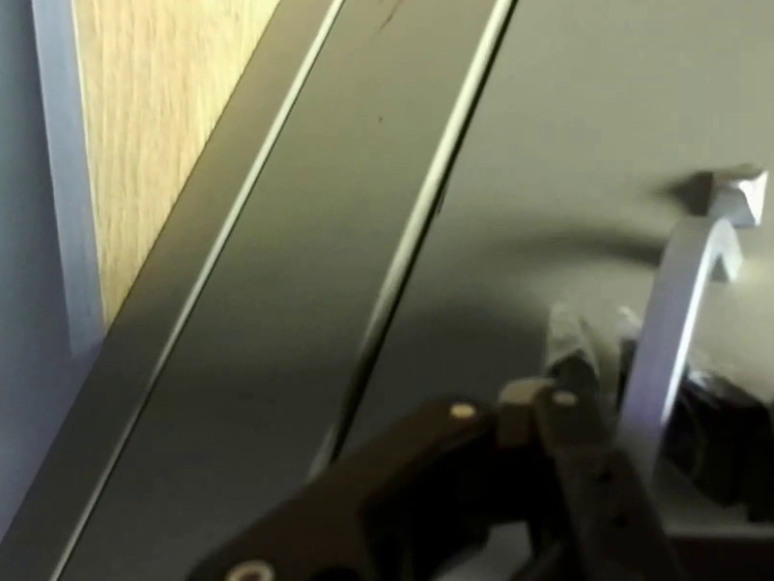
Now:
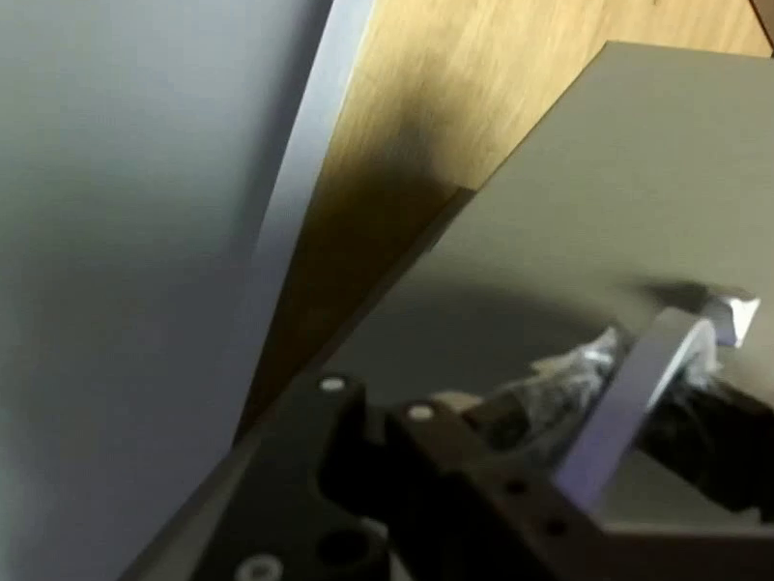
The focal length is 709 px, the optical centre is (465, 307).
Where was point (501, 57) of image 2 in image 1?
out of view
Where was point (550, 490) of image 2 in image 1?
on the gripper
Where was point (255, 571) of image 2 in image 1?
on the gripper
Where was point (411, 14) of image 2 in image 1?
out of view
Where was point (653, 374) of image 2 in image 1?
moved
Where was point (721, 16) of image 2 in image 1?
out of view
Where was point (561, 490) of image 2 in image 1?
on the gripper
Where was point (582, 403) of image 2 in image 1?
on the gripper
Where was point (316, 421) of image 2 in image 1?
on the gripper
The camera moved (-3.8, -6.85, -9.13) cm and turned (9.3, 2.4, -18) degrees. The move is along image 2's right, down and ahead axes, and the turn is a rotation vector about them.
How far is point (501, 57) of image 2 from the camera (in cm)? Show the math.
In image 1: out of view, so can't triangulate
Depth by eye ≈ 44.0 cm
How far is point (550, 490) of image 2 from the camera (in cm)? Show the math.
In image 1: it moves with the camera, so can't triangulate
Depth by eye ≈ 9.2 cm
